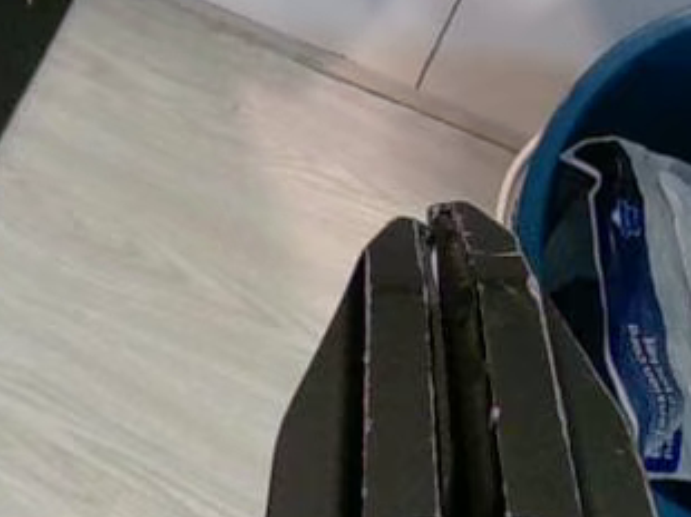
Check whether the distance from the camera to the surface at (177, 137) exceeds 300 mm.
Yes.

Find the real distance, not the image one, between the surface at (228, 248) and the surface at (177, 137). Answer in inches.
4.4 in.

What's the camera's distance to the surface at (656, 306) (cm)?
48.1 cm.

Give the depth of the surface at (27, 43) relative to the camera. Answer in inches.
31.6 in.

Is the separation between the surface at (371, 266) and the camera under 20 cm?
Yes.

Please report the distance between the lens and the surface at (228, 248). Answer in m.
0.780 m.

